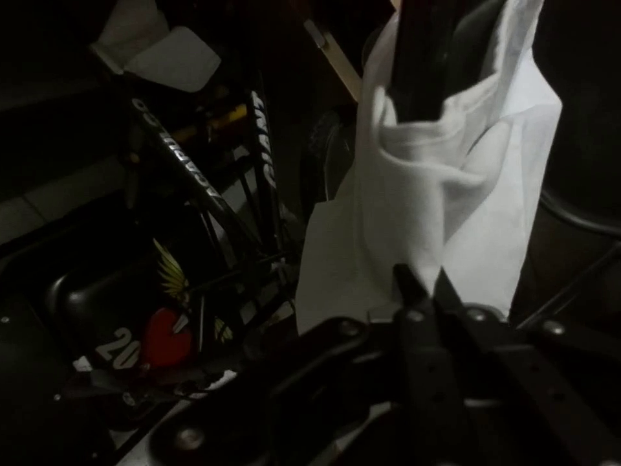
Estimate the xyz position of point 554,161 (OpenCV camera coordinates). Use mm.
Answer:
(263, -77, 498)

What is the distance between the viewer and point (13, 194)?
3.537 feet

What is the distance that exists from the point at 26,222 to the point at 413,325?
1.170m

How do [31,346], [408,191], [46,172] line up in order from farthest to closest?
1. [46,172]
2. [31,346]
3. [408,191]

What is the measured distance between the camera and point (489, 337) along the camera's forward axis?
0.367 ft

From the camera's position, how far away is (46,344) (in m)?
0.849

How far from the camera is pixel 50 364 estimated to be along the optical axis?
33.42 inches

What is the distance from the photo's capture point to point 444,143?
14.6 cm

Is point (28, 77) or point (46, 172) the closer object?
point (28, 77)

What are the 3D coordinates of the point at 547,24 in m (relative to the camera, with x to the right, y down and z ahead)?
(0.231, -0.204, 0.452)

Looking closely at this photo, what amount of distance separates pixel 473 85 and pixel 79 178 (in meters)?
1.178

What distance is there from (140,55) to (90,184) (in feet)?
2.047

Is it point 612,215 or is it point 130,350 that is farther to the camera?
point 130,350

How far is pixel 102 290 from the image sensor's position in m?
0.889

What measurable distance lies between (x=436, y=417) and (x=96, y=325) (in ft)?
2.989

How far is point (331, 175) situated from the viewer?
3.040 ft

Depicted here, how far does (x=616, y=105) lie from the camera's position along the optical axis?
0.461 meters

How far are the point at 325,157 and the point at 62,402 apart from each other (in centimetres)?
64.3

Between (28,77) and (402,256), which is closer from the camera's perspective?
(402,256)

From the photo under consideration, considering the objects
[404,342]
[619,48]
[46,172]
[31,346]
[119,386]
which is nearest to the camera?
[404,342]

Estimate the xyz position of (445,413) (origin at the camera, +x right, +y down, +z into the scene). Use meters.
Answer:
(0.024, 0.032, 0.081)

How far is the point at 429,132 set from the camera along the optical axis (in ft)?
0.473

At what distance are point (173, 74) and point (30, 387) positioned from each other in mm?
577
